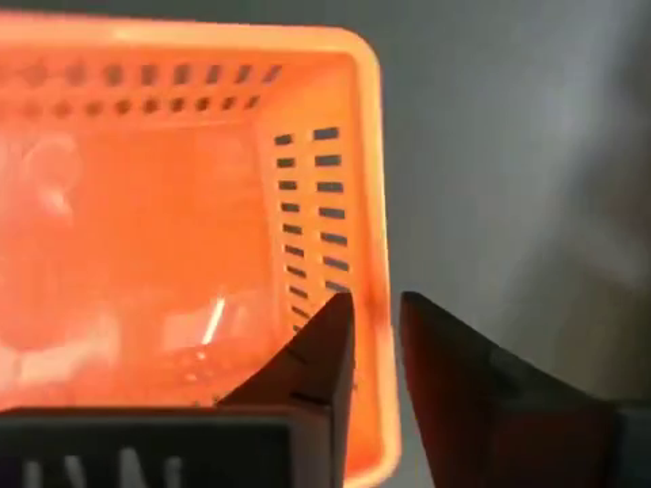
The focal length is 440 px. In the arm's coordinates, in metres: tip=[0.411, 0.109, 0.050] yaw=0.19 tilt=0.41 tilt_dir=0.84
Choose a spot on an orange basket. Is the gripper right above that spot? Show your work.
Orange basket: pixel (149, 174)
Where the gripper would land: (371, 309)
Gap right in the image ≈ -0.059 m
Gap up in the image ≈ 0.037 m
Image right, in the arm's axes = (cos(yaw), sin(yaw)) = (cos(0.19), sin(0.19)) = (0.982, 0.189)
Image up, in the arm's axes = (-sin(yaw), cos(yaw)) = (-0.189, 0.982)
Move = gap right × image right + gap up × image up = -0.059 × (0.982, 0.189) + 0.037 × (-0.189, 0.982) = (-0.065, 0.025) m
New position = tip + move = (0.411, 0.109) + (-0.065, 0.025) = (0.346, 0.134) m
Distance to move = √((-0.065)² + 0.025²) = 0.070 m
Lined up (within 0.02 m)? 0.070 ≥ 0.02, so no
